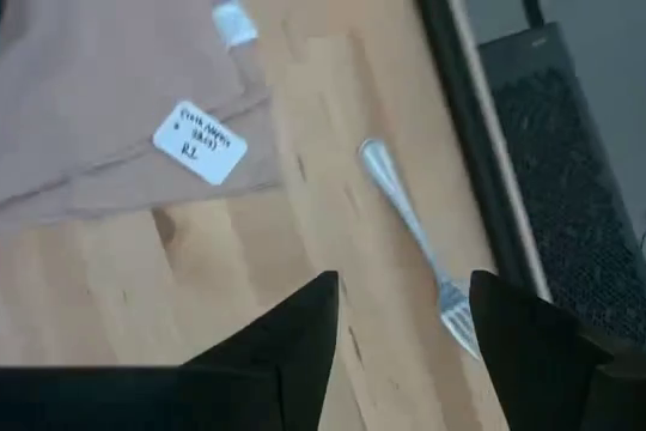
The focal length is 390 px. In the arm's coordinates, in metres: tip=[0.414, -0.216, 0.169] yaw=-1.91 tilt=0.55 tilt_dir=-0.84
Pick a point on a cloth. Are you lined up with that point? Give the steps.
Cloth: pixel (95, 64)
Where the gripper would land: (314, 271)
Gap right in the image ~ -0.141 m
Gap up in the image ~ 0.128 m
Image right, in the arm's axes = (cos(yaw), sin(yaw)) = (cos(-1.91), sin(-1.91)) = (-0.333, -0.943)
Image up, in the arm's axes = (-sin(yaw), cos(yaw)) = (0.943, -0.333)
Move = gap right * image right + gap up * image up = -0.141 * (-0.333, -0.943) + 0.128 * (0.943, -0.333) = (0.168, 0.090) m
Goal = tip + move = (0.414, -0.216) + (0.168, 0.090) = (0.582, -0.126) m
Length of the move = sqrt(0.168**2 + 0.090**2) = 0.191 m
Lined up (within 0.02 m)? 0.191 >= 0.02, so no
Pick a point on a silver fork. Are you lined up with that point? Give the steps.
Silver fork: pixel (373, 151)
Where the gripper would land: (314, 271)
Gap right in the image ~ 0.042 m
Gap up in the image ~ 0.089 m
Image right, in the arm's axes = (cos(yaw), sin(yaw)) = (cos(-1.91), sin(-1.91)) = (-0.333, -0.943)
Image up, in the arm's axes = (-sin(yaw), cos(yaw)) = (0.943, -0.333)
Move = gap right * image right + gap up * image up = 0.042 * (-0.333, -0.943) + 0.089 * (0.943, -0.333) = (0.070, -0.069) m
Goal = tip + move = (0.414, -0.216) + (0.070, -0.069) = (0.484, -0.285) m
Length of the move = sqrt(0.070**2 + (-0.069)**2) = 0.098 m
Lined up (within 0.02 m)? 0.098 >= 0.02, so no
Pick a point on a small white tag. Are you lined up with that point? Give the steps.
Small white tag: pixel (193, 138)
Where the gripper would land: (314, 271)
Gap right in the image ~ -0.082 m
Gap up in the image ~ 0.087 m
Image right, in the arm's axes = (cos(yaw), sin(yaw)) = (cos(-1.91), sin(-1.91)) = (-0.333, -0.943)
Image up, in the arm's axes = (-sin(yaw), cos(yaw)) = (0.943, -0.333)
Move = gap right * image right + gap up * image up = -0.082 * (-0.333, -0.943) + 0.087 * (0.943, -0.333) = (0.109, 0.048) m
Goal = tip + move = (0.414, -0.216) + (0.109, 0.048) = (0.523, -0.168) m
Length of the move = sqrt(0.109**2 + 0.048**2) = 0.119 m
Lined up (within 0.02 m)? 0.119 >= 0.02, so no
